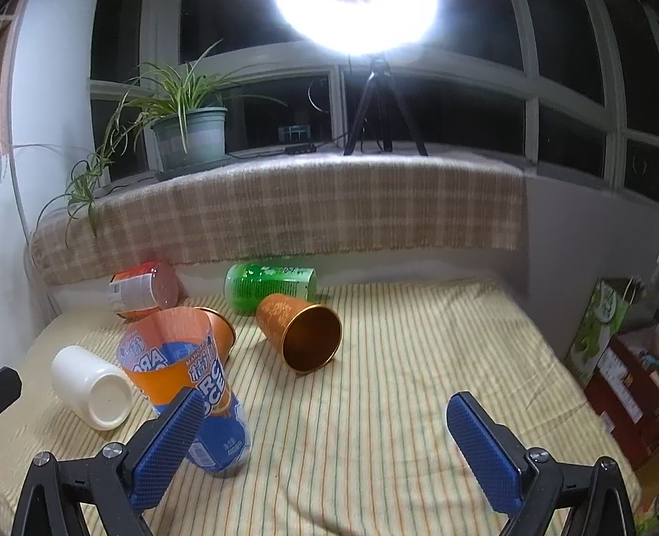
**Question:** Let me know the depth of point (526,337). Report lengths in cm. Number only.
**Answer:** 31.2

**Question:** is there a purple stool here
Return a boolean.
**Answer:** False

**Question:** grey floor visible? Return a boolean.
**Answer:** False

